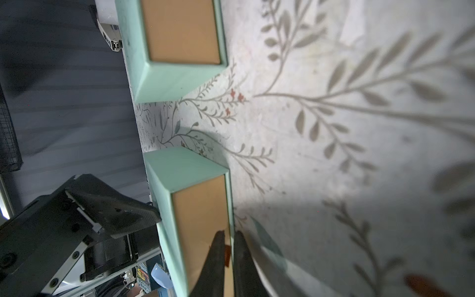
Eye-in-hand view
> Please say whether the box @ (188, 182) lies to the right of the robot's hand. Answer yes or no.
no
> In the gripper's own coordinates, how far up or down is the box @ (188, 182) from its approach axis? Use centimetres. Just the number. Count up as positive.
3.3
> Along the tool's pointing axis, how far past the tip is the box @ (188, 182)? Use centimetres. Just the number.
0.8
